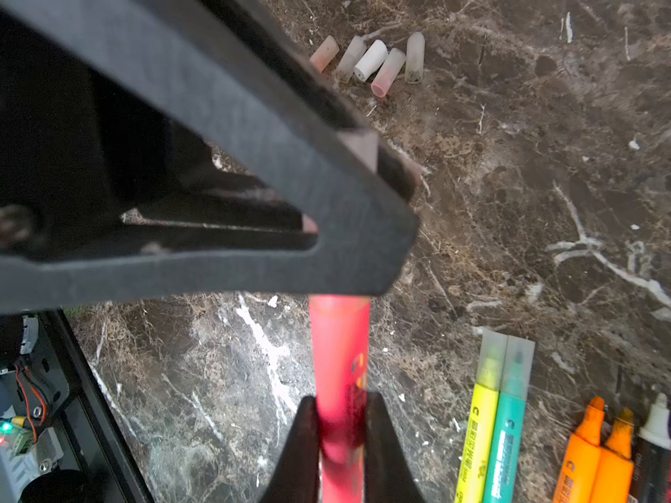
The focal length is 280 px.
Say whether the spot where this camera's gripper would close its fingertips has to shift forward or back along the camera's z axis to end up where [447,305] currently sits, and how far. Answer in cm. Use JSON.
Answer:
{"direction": "forward", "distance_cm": 11.7}

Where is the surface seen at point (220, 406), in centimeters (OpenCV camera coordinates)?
(-10.0, 12.7, 24.9)

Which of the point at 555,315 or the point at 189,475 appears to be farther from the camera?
the point at 189,475

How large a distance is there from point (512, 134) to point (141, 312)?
1.222 feet

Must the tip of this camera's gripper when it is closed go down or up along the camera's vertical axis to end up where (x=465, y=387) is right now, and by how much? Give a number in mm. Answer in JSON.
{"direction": "down", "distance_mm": 41}

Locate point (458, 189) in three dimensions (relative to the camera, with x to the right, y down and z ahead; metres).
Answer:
(0.099, -0.046, 0.224)

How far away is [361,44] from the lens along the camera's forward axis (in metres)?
0.261

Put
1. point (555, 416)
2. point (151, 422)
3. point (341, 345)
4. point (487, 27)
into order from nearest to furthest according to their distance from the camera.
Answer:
point (341, 345) < point (555, 416) < point (487, 27) < point (151, 422)

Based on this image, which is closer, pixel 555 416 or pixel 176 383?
pixel 555 416

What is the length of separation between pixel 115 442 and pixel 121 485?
3.5 centimetres

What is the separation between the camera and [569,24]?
0.729 feet

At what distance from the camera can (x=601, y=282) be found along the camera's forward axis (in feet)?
0.620

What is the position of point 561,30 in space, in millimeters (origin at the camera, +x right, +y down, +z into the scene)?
(183, -167, 223)

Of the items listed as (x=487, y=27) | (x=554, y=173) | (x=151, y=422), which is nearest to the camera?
(x=554, y=173)

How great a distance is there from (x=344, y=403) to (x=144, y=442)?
28.5cm

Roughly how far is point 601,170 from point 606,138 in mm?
24

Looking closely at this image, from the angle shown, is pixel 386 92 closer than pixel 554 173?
No

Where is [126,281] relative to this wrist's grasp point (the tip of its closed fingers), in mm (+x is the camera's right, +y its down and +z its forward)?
(-41, -45, -43)

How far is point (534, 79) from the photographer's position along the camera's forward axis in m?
0.223

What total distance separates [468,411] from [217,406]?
0.205m

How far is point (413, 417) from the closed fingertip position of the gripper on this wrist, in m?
0.140

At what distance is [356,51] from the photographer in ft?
0.854

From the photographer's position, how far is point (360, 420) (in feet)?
0.273

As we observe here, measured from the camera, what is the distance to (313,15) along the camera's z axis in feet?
0.960

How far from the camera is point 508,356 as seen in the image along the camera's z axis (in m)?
0.186

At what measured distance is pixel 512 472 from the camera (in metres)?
0.174

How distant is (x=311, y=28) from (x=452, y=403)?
1.137 feet
